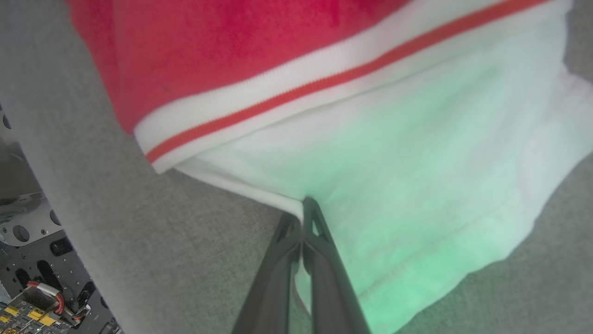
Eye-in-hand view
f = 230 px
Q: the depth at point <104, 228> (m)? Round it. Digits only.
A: 0.10
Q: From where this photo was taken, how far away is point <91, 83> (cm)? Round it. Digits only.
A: 9
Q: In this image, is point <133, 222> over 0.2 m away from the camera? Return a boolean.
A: False
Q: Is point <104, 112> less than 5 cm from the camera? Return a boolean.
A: False
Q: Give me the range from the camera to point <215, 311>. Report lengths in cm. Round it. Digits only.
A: 10
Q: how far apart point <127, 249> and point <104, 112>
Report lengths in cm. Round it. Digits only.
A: 6
